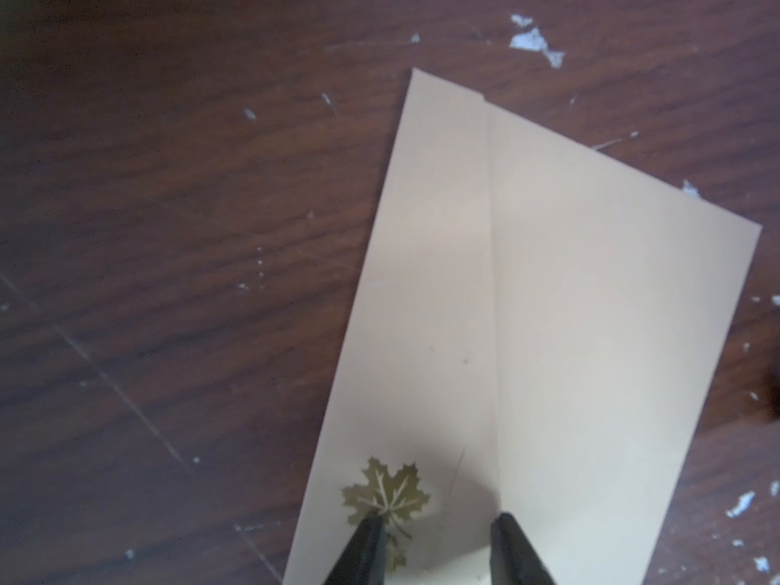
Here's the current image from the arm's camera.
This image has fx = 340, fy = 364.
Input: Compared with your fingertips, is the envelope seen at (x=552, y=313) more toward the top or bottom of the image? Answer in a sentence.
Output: The envelope seen at (x=552, y=313) is closer to the top edge than the fingertips.
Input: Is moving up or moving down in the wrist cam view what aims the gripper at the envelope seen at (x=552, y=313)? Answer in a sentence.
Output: It has to go up to point at the envelope.
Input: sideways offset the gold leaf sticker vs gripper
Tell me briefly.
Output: 1.2 centimeters to the left, roughly.
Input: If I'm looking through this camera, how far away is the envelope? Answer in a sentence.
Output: It's roughly 9.4 centimeters from the lens.
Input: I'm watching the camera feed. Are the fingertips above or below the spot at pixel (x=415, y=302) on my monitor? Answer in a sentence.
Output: In the image, the fingertips are below the spot at pixel (x=415, y=302).
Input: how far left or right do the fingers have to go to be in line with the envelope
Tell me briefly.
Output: Should be 3.3 centimeters to the right.
